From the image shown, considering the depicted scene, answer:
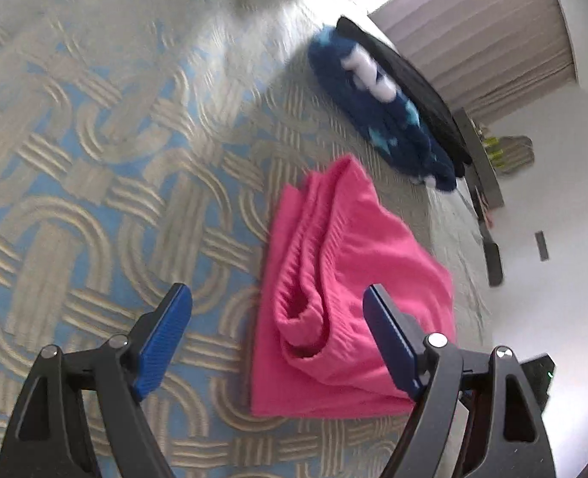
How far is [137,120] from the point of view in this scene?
0.338 ft

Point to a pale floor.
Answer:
(565, 249)

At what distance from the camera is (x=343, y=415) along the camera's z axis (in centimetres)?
12.7

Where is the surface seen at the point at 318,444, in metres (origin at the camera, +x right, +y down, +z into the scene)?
(0.017, 0.120, 0.118)

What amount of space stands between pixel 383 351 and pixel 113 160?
0.440ft

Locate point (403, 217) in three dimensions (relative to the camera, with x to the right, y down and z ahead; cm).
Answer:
(12.2, -2.3, 27.5)

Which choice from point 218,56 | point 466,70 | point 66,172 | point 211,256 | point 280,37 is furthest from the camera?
point 466,70

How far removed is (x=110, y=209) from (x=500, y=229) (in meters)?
2.69

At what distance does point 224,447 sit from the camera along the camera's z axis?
3.47 inches

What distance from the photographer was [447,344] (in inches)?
2.67

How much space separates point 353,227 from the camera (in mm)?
174

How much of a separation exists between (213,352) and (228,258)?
45mm

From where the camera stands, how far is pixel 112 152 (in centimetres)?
9.2

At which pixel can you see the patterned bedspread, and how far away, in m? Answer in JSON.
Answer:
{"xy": [74, 189], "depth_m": 0.077}

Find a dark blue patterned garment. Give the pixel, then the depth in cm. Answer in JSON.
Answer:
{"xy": [386, 108], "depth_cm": 26.0}

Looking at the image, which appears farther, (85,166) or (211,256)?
(211,256)

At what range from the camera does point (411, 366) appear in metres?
0.07

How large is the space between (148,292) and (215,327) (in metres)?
0.03

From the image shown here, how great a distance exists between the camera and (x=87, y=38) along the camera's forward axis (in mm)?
84

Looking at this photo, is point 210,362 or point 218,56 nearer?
point 210,362
